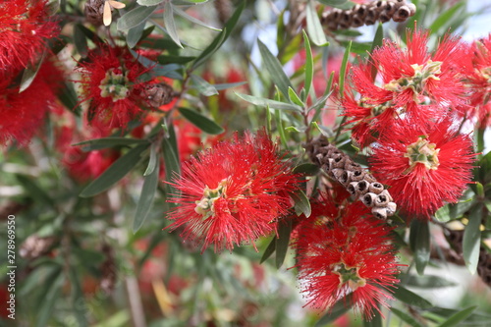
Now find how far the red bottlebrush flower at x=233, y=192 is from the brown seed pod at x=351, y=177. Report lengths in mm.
54
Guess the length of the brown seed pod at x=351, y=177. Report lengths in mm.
49
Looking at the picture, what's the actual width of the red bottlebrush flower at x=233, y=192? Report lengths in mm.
60
